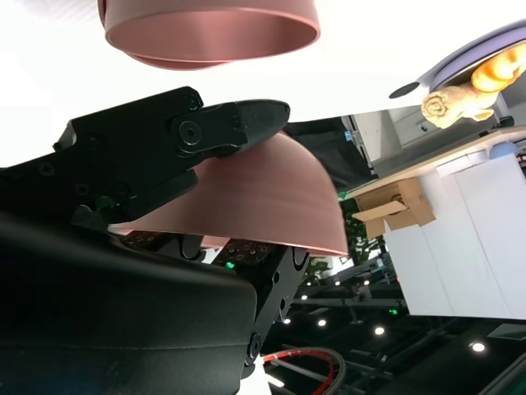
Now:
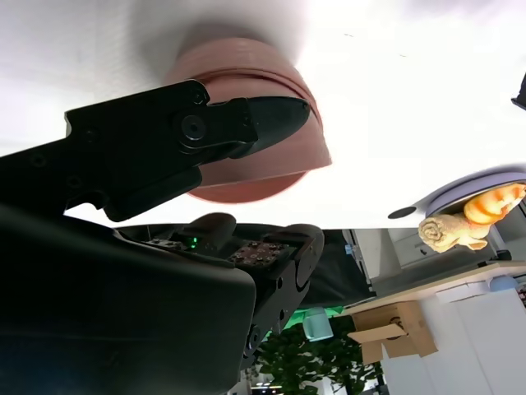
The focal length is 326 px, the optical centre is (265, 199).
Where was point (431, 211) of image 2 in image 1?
[435, 85]
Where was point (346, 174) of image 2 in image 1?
[342, 54]
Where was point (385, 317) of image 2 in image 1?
[386, 195]
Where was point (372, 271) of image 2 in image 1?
[373, 154]
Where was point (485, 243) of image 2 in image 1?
[491, 112]
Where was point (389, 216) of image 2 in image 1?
[390, 96]
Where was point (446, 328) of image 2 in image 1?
[445, 199]
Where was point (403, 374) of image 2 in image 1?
[403, 243]
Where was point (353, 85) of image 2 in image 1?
out of view
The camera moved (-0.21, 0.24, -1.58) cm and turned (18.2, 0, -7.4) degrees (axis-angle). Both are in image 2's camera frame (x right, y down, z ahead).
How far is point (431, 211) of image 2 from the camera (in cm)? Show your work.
In image 1: (435, 85)
Lens distortion: small
With the camera's turn undone = (435, 85) rotated by (-18.2, 0, 7.4) degrees = (433, 214)
Disparity in y = 214 − 211 = 3 px, too small to triangulate
Estimated depth ≈ 60.5 cm
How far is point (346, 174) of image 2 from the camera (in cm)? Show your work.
In image 1: (342, 54)
Lens distortion: small
With the camera's turn undone = (342, 54) rotated by (-18.2, 0, 7.4) degrees = (346, 176)
Disparity in y = 176 − 174 = 2 px, too small to triangulate
Estimated depth ≈ 46.6 cm
